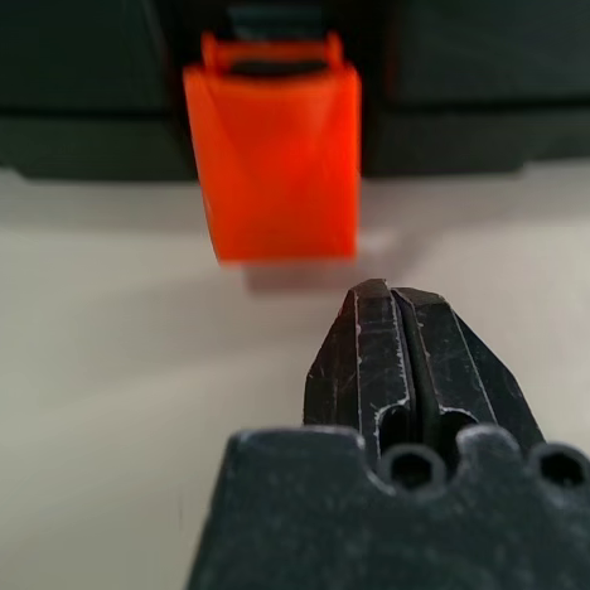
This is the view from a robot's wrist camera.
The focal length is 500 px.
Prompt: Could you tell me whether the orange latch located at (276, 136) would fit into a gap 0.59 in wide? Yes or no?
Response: no

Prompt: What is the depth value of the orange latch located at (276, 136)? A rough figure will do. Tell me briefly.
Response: Looking through the camera, the orange latch located at (276, 136) is about 8 cm away.

